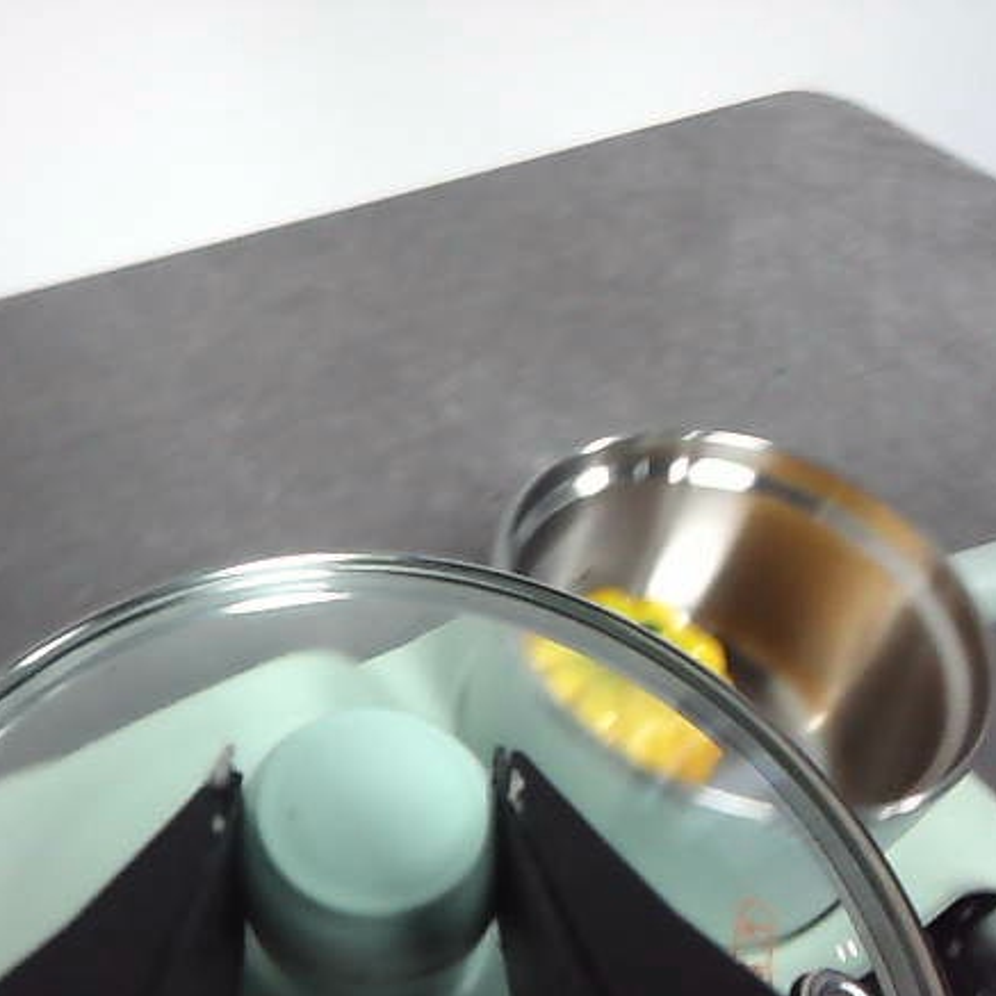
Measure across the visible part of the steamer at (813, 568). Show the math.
True size ≈ 13.9 cm
Edge pixels: (629, 435), (989, 696)
Size in the image = √((989 - 629)² + (696 - 435)²) = 445 px
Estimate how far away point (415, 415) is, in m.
0.60
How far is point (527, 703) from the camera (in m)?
0.18
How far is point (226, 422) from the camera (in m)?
0.58
